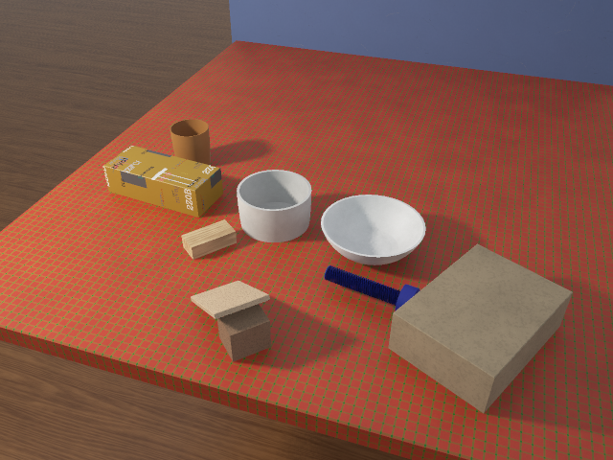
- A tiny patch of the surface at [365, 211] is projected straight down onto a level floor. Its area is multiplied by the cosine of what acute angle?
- roughly 54°
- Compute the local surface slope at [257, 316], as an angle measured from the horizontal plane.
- roughly 0°
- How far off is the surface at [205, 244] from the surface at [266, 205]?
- roughly 5.3 inches
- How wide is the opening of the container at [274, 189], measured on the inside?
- roughly 3.8 inches
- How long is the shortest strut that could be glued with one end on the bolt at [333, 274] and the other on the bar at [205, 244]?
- roughly 5.8 inches
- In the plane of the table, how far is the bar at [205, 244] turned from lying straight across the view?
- roughly 34°
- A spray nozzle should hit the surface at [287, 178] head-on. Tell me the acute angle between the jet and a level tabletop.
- roughly 1°
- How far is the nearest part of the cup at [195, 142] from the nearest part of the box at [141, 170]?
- roughly 1.3 inches
